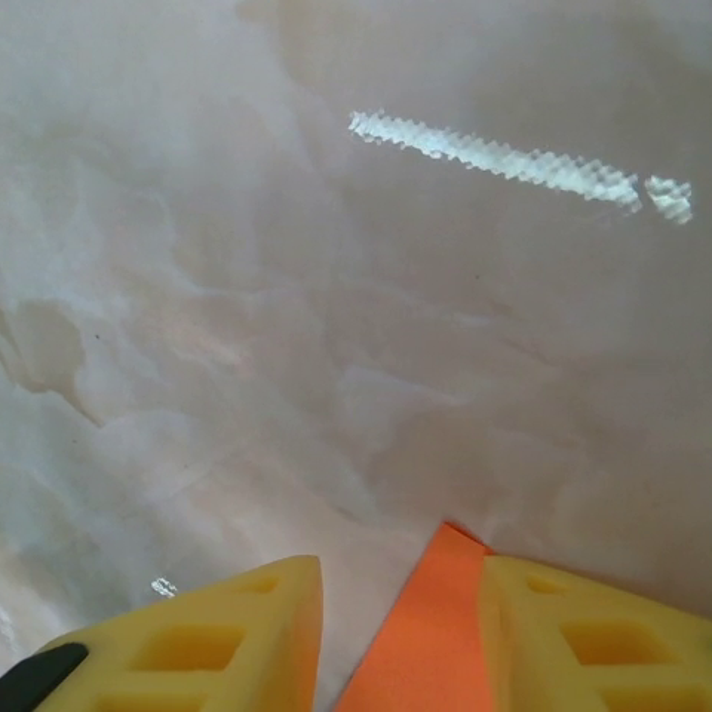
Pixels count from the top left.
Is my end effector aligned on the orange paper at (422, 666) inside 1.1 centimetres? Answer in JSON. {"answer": false}
